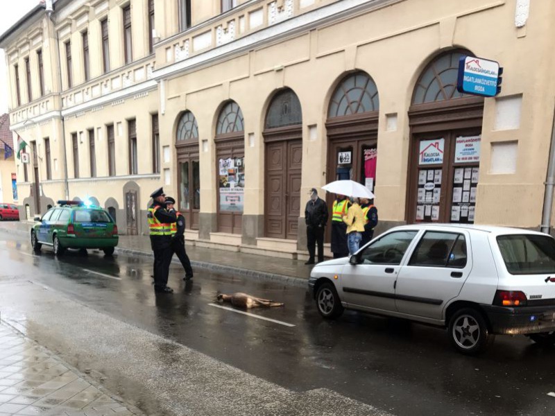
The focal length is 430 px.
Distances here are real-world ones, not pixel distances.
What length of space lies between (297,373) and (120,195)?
18432 millimetres

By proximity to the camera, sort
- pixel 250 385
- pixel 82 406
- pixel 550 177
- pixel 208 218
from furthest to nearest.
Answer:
pixel 208 218 → pixel 550 177 → pixel 250 385 → pixel 82 406

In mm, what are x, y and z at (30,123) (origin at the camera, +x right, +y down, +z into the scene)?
(-16900, -5776, 29203)

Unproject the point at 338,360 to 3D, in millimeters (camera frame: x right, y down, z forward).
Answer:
(681, 1716, 4781)

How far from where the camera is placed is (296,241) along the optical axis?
40.9ft

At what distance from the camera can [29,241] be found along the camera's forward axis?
18.9 meters

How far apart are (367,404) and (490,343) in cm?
199

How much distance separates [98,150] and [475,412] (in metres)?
22.6

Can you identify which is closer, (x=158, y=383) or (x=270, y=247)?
(x=158, y=383)

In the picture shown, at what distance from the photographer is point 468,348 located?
4859 mm

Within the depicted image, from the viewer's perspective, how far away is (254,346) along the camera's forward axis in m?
5.28

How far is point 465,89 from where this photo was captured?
759 cm

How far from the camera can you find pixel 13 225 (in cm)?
2795

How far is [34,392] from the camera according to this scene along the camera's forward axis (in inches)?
146

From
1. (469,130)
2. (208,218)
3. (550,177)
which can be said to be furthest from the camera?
(208,218)

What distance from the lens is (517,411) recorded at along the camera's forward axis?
3570mm

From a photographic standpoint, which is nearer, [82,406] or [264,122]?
[82,406]

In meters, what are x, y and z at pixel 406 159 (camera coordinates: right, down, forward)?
(2.96, -1.10, 9.76)

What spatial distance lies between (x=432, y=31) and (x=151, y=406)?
8.82 metres

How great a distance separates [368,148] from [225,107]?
20.2 feet

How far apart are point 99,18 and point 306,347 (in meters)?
21.8

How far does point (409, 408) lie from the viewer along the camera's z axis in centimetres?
361

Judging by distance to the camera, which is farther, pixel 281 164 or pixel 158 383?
pixel 281 164
